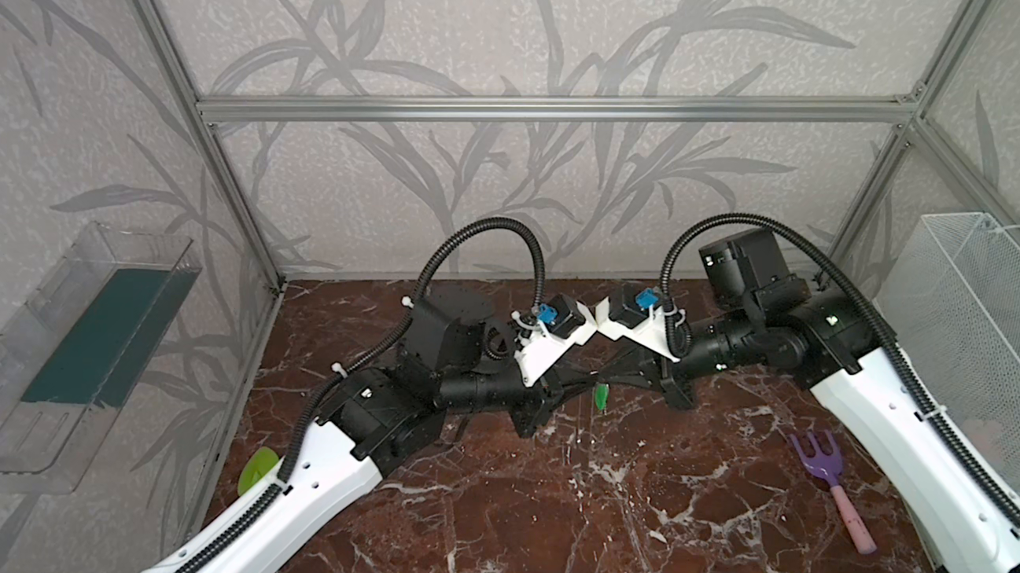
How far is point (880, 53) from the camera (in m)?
0.918
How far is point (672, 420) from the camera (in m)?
1.016
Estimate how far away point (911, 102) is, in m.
0.951
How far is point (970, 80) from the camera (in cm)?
88.6
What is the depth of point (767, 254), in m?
0.527
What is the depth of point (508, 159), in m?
1.063
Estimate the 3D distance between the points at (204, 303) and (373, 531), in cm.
51.3
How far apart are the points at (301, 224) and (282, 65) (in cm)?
33.0
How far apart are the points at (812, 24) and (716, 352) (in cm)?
63.6
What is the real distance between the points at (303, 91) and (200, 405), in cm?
57.0
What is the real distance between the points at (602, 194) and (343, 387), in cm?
77.0
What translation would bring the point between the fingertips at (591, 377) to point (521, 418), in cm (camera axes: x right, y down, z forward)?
-7.8, 3.6, -6.0
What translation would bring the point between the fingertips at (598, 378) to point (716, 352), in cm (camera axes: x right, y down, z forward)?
10.5, -3.3, -9.0
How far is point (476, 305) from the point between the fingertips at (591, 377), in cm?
19.4
